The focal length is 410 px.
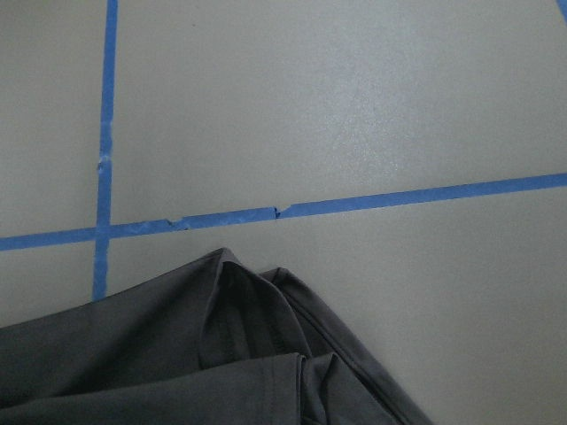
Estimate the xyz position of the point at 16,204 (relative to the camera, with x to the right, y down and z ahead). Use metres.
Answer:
(-0.201, -0.005, 0.307)

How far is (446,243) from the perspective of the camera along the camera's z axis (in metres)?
0.285

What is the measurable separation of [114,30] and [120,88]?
6.5cm

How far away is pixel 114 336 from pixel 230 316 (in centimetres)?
7.6

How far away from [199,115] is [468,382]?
0.269 meters

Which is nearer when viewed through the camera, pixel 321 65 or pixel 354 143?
pixel 354 143

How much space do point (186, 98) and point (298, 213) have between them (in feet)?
0.447

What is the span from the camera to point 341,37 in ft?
1.157

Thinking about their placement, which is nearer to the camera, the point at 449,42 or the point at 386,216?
the point at 386,216

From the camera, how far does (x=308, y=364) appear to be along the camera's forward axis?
0.251 meters

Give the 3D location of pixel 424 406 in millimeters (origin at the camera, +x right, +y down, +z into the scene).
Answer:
(85, 119, 249)

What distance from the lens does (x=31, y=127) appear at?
33.1 centimetres

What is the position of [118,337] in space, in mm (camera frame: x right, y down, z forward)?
(-107, 82, 264)

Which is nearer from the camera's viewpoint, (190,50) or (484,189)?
(484,189)

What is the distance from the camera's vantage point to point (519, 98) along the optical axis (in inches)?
12.76

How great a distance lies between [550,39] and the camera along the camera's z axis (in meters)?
0.344

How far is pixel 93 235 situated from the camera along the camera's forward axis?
0.296 m

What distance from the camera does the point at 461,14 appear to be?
35.7cm

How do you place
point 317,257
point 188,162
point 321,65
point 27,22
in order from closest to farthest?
point 317,257, point 188,162, point 321,65, point 27,22

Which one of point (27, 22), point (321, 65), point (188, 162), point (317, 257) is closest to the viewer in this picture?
point (317, 257)

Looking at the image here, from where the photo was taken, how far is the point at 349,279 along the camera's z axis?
0.278m

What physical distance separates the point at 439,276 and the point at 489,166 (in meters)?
0.095

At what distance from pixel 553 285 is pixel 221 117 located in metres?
0.267
